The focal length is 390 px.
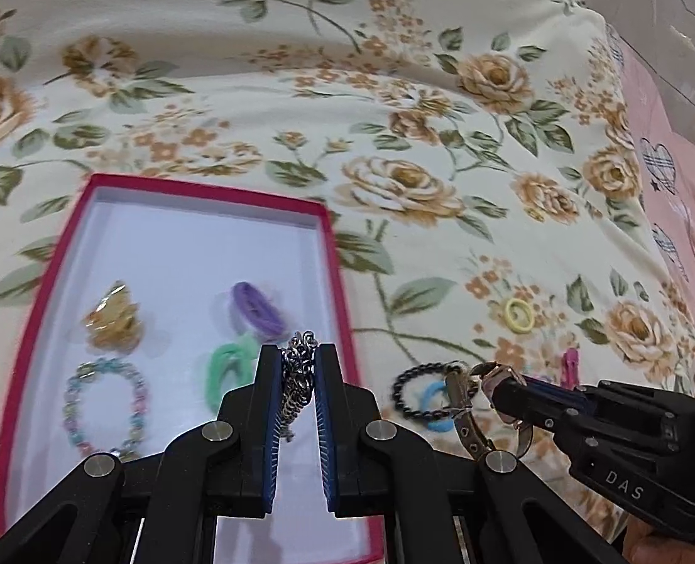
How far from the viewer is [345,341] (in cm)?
26.9

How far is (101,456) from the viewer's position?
0.216 feet

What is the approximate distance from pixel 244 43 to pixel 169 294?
14.81 inches

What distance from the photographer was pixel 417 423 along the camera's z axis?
0.261 meters

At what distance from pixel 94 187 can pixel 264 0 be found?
35.5 cm

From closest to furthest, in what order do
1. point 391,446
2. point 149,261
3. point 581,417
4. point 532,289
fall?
point 391,446 → point 581,417 → point 149,261 → point 532,289

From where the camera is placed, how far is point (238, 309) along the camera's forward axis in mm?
275

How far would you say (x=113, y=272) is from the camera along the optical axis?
9.93 inches

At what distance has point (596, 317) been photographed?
1.318ft

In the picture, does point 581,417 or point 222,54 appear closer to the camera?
point 581,417

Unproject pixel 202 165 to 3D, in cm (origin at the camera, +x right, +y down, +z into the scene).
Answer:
(-14.9, -12.0, 36.7)

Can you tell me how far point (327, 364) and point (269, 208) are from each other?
0.246 metres

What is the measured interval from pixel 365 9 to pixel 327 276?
1.479ft

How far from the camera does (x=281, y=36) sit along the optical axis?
1.489 feet

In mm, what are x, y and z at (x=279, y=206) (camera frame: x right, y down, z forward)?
(-60, -66, 334)

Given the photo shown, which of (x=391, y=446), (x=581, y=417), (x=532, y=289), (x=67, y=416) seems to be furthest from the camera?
(x=532, y=289)

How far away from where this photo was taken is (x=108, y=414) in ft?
0.634

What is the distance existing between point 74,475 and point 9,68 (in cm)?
49.9

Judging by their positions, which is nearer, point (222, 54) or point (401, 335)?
point (401, 335)

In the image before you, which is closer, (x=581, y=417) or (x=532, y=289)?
(x=581, y=417)

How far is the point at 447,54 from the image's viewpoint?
589 mm

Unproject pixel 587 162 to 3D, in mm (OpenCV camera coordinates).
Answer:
(509, -234, 665)

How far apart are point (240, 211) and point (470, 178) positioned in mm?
326
